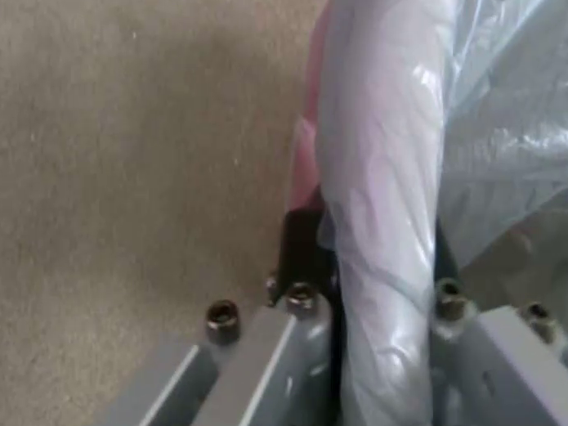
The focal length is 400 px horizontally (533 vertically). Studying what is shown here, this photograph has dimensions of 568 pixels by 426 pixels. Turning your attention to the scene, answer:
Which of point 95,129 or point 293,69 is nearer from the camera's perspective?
point 95,129

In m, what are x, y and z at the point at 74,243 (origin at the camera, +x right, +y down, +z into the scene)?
(-0.144, 0.015, 0.290)

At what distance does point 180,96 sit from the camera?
0.321 meters

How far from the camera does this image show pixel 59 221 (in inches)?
11.41

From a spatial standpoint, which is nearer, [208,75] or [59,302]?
[59,302]

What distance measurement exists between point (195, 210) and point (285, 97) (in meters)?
0.103

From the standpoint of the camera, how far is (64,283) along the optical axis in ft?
0.936

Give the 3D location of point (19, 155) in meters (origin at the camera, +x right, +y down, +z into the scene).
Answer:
(-0.181, -0.030, 0.290)

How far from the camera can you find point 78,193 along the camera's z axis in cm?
29.5

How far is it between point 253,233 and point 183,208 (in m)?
0.055

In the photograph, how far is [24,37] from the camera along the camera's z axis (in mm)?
302

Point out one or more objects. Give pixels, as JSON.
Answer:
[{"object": "garbage bag", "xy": [389, 170]}]

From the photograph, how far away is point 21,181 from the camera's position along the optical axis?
0.288 metres

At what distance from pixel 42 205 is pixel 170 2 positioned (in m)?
0.150

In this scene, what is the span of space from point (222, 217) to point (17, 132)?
14.7 cm

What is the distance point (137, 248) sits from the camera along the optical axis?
0.980 ft

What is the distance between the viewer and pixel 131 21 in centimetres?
32.0
